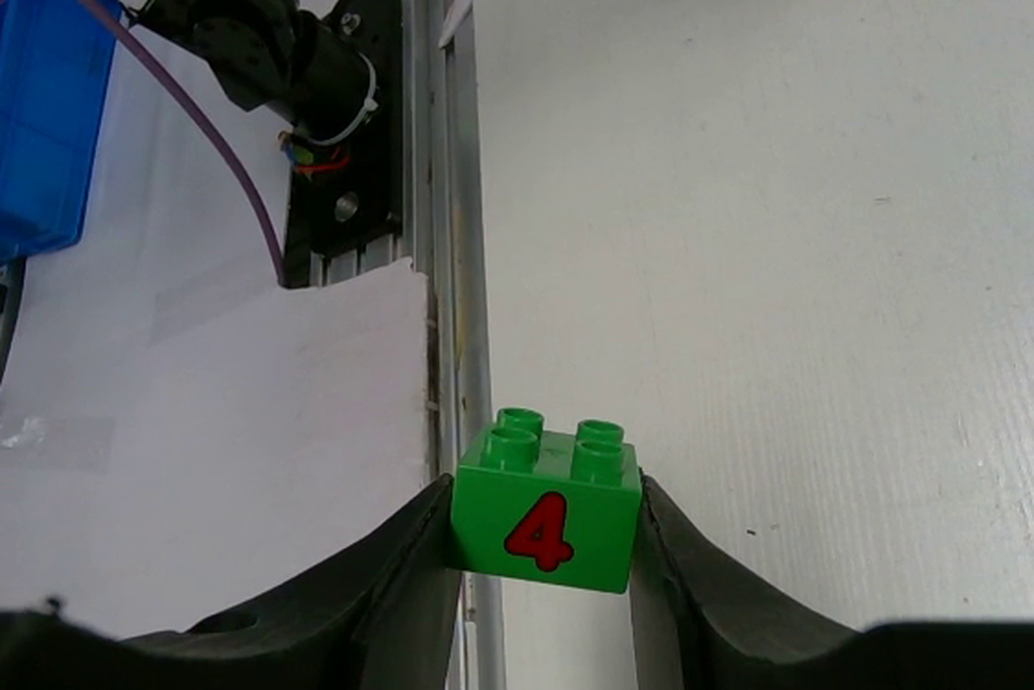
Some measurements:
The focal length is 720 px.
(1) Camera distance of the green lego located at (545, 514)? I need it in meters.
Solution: Approximately 0.123 meters.
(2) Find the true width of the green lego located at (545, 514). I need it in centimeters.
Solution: Best guess: 3.1 centimeters.
